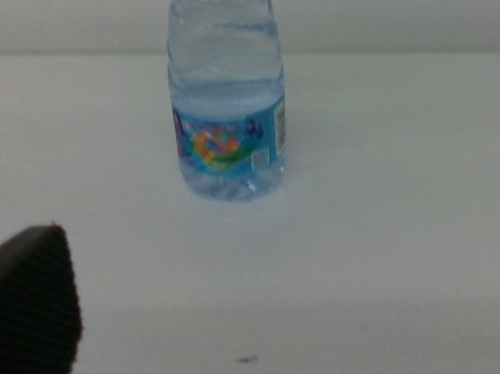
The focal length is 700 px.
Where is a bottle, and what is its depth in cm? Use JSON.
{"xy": [225, 55], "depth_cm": 36.5}
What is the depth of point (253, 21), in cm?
36.7
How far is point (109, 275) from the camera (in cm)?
37.1
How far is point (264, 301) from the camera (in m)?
0.36
